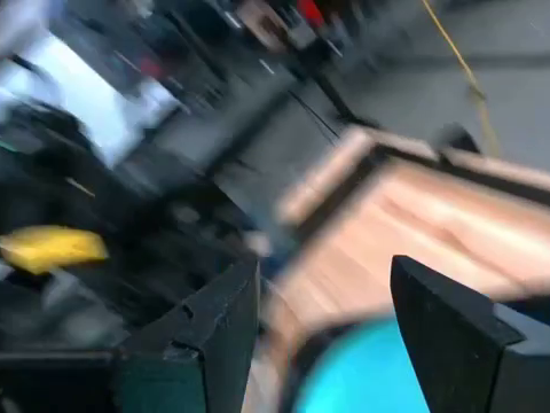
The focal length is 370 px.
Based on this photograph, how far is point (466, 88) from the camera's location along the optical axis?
209.3 cm

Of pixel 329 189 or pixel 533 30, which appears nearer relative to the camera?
pixel 329 189

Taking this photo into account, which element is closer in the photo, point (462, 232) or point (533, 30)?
point (462, 232)

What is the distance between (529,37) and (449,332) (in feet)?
8.61

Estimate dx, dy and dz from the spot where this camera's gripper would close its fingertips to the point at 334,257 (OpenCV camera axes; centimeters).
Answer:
(7.9, 6.3, 48.4)

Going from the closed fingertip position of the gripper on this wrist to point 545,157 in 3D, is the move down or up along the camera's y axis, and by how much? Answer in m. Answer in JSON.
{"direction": "up", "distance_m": 0.220}

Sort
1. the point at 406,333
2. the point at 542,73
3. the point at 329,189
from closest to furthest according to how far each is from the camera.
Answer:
the point at 406,333
the point at 329,189
the point at 542,73

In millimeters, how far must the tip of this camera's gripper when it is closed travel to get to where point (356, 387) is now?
366

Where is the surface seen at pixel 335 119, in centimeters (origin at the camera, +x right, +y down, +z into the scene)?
(45.5, -65.0, 277.1)

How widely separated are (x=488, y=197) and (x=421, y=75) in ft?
7.81

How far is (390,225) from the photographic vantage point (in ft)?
1.83

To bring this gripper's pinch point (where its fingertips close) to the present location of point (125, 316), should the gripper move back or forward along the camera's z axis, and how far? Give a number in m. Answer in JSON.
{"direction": "forward", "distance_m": 0.132}

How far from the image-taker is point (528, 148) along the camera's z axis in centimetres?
155.1

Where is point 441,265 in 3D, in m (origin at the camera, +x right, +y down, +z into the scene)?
(0.207, 0.073, 0.450)

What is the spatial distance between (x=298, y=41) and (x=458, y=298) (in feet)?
7.69

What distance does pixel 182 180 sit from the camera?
24.3cm

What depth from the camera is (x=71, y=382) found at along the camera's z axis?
1.40 inches

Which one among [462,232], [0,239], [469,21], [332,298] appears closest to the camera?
[0,239]

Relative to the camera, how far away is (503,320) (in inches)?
2.55

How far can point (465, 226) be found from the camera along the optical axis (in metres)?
0.46

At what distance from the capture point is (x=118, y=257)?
9.58 inches

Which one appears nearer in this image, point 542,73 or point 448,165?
point 448,165

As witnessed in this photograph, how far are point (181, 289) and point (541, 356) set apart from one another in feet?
0.71

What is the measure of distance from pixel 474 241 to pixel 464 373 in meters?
0.43

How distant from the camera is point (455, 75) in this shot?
226.0cm

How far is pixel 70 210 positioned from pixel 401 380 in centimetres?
35.3

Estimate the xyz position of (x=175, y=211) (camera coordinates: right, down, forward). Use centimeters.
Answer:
(-6.4, 0.3, 24.4)
